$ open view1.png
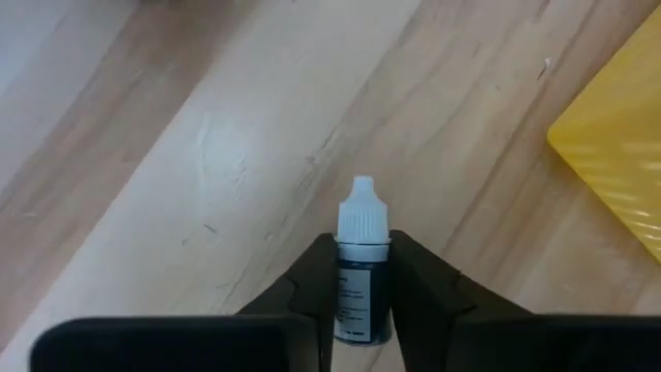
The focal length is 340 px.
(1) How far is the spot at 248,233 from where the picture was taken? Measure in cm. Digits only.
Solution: 10.5
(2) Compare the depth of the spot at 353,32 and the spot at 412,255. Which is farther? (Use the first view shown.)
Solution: spot at 353,32
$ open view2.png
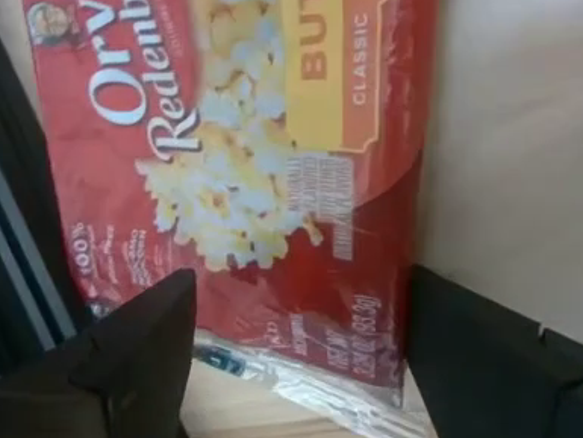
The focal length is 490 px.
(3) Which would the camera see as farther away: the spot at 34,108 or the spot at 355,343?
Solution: spot at 34,108
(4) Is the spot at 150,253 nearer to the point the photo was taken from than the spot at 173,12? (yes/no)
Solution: no
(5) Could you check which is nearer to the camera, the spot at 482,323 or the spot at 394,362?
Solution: spot at 482,323
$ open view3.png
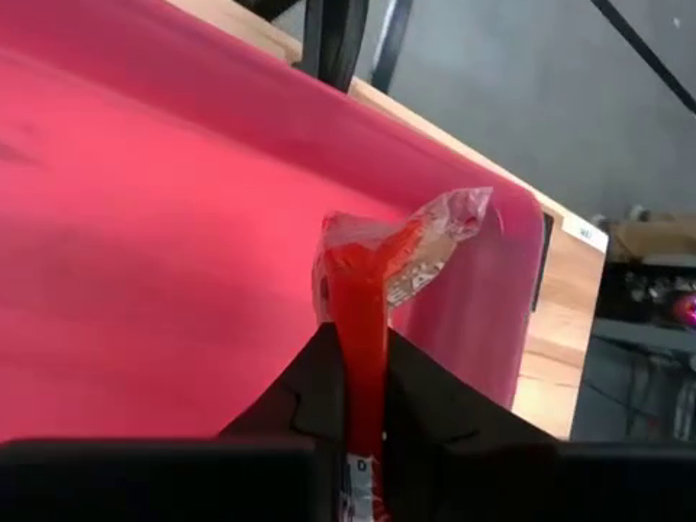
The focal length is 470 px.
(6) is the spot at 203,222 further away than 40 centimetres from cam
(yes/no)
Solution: no
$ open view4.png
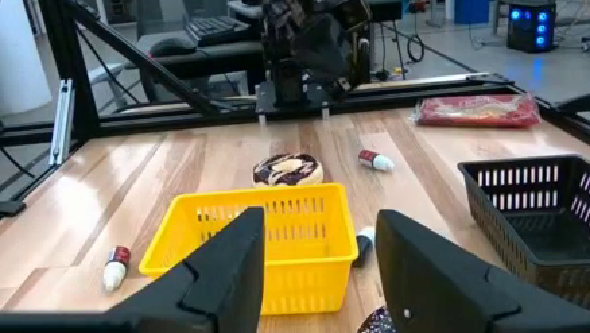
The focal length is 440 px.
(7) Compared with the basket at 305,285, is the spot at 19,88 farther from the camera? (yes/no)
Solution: yes
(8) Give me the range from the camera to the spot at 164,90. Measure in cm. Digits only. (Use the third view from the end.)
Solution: 9.8
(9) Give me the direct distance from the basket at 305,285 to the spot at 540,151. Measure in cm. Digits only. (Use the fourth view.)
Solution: 39.6
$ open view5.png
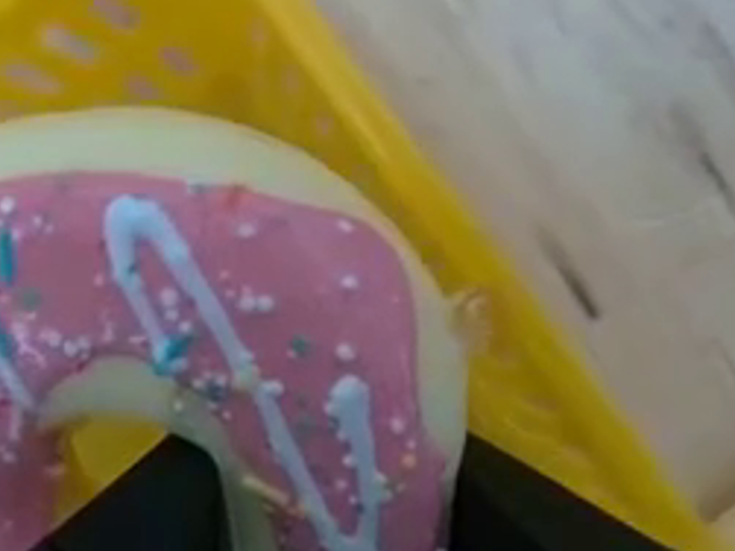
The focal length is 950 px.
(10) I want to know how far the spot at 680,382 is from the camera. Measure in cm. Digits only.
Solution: 15.9
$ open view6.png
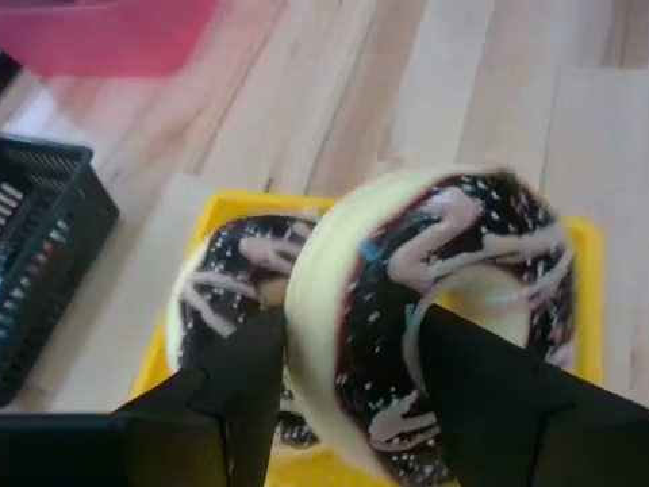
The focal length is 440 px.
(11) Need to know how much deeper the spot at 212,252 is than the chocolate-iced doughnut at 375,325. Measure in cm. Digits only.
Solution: 5.4
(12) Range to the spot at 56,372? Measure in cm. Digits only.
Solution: 24.0
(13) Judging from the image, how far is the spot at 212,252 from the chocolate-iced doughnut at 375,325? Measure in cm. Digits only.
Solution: 7.2
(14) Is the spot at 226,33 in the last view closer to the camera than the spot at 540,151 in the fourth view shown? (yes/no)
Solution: yes
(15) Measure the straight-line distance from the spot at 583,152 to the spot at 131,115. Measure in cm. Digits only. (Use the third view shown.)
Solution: 205.4
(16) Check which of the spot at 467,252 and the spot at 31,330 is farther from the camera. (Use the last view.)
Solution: spot at 31,330
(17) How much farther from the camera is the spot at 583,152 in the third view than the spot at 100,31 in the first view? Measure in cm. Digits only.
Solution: 182.2
